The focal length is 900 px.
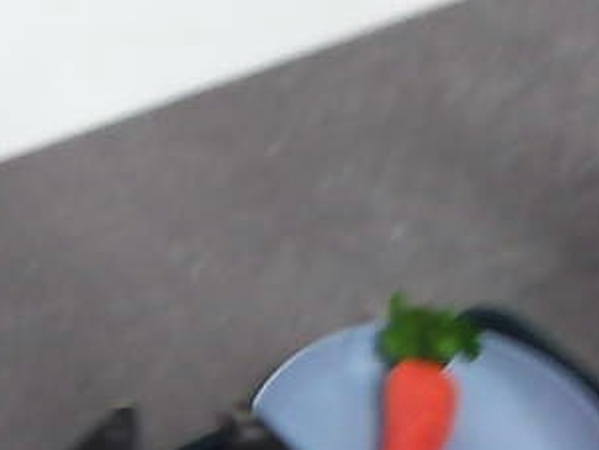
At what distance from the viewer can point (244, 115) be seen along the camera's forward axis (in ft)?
2.828

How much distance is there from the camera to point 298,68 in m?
0.941

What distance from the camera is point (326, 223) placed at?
28.55 inches

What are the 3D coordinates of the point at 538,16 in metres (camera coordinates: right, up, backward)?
(0.253, 0.223, -1.020)

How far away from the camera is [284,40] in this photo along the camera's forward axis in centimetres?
89.4

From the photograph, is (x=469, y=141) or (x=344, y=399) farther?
(x=469, y=141)

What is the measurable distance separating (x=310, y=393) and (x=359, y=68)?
450mm

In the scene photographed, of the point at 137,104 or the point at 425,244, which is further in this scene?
the point at 137,104

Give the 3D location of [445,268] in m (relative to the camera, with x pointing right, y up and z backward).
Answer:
(0.106, -0.032, -0.683)

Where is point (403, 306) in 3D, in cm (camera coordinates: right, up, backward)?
(7.2, -5.7, -64.0)

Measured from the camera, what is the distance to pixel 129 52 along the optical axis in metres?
0.797

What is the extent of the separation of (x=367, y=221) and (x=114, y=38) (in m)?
0.274

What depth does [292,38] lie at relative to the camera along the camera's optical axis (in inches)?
35.49

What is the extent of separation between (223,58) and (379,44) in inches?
7.81

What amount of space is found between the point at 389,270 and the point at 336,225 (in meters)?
0.067

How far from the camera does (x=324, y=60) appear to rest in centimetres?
95.2

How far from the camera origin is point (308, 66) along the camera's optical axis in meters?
0.941

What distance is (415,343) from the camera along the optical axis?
1.906ft

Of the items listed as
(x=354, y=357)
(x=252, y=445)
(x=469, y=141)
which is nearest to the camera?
(x=252, y=445)

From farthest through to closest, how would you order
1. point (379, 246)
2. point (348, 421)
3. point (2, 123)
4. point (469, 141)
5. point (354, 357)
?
point (469, 141) → point (2, 123) → point (379, 246) → point (354, 357) → point (348, 421)

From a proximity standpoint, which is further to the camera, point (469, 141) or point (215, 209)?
point (469, 141)

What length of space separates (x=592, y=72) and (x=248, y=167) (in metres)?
0.359

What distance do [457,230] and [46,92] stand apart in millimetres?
363
